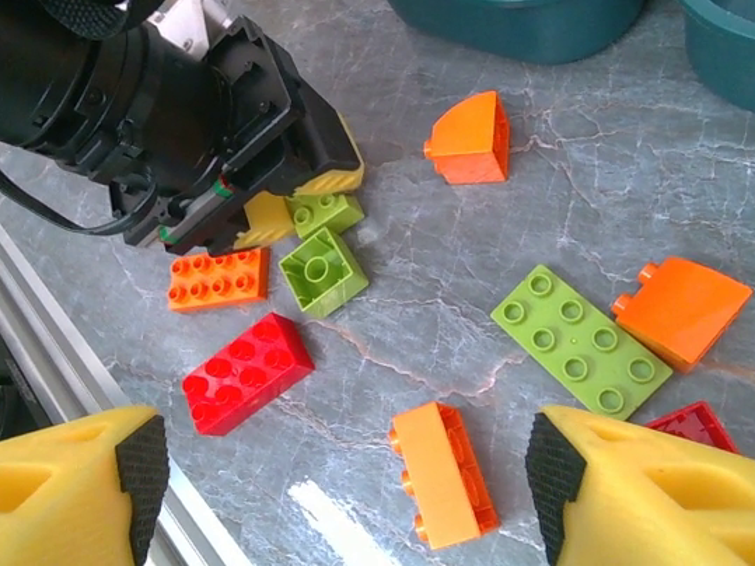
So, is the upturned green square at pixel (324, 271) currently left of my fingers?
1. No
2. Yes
2
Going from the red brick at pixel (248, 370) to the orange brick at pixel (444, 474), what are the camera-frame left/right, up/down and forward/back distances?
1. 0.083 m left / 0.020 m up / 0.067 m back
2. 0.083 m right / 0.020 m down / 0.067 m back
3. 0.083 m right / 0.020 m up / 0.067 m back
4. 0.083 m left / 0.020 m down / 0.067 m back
2
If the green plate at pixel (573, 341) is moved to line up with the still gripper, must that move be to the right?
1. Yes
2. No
2
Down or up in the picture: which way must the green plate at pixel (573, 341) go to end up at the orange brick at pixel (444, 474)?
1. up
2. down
2
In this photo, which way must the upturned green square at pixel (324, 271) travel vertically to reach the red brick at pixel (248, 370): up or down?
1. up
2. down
2
